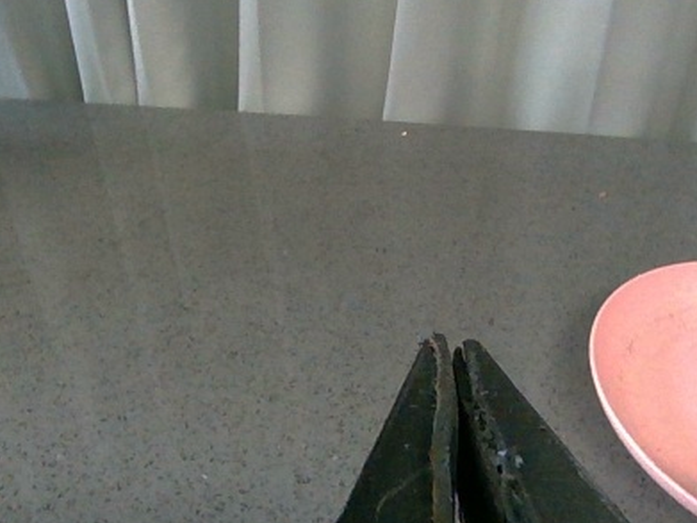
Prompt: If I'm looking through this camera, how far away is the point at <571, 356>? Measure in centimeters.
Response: Around 44.2 centimeters

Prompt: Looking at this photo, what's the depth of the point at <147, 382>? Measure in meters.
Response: Around 0.435 meters

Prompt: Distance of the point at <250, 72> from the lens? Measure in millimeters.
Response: Around 723 millimeters

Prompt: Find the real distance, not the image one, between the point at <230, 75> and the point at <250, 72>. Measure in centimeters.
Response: Around 4.2 centimeters

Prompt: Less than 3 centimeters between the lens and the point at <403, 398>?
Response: No

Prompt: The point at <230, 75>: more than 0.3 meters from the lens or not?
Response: Yes

